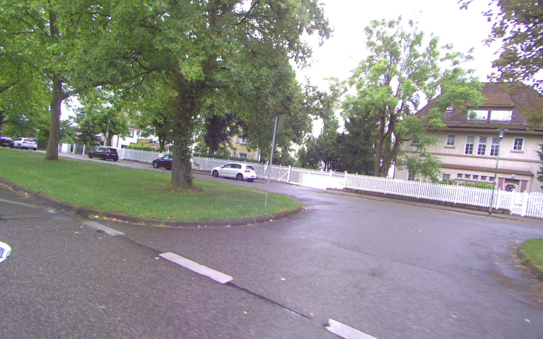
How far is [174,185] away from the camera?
11.0 metres

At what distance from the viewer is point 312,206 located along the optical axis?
478 inches

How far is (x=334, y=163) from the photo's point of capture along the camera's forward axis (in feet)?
117

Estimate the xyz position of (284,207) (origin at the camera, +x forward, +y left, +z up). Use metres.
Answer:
(10.09, -0.43, -1.05)

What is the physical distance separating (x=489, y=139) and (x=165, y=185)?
27995 millimetres

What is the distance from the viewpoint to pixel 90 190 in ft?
30.7

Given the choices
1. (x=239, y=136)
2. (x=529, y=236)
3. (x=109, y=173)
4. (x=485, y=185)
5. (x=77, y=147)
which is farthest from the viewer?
(x=77, y=147)

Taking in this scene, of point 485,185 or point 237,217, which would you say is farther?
point 485,185

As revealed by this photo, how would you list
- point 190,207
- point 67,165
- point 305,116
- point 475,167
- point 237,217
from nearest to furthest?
point 237,217, point 190,207, point 305,116, point 67,165, point 475,167

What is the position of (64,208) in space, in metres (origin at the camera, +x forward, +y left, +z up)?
(7.40, 5.53, -0.80)

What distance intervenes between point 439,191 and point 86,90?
22057mm

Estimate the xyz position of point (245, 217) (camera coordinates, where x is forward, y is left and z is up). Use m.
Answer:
(7.83, 0.78, -1.09)

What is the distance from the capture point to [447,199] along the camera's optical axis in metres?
20.4

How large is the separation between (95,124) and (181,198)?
40405 millimetres

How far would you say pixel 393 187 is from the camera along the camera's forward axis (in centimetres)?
2219

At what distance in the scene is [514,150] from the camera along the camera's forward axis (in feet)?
80.2

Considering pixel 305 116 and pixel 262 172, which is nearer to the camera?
pixel 305 116

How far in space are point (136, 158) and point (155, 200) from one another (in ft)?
107

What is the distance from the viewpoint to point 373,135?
101 feet

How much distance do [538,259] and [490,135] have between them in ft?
79.2

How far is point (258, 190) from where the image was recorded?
15074 millimetres

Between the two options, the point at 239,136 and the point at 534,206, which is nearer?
the point at 534,206

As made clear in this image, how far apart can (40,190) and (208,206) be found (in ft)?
16.9
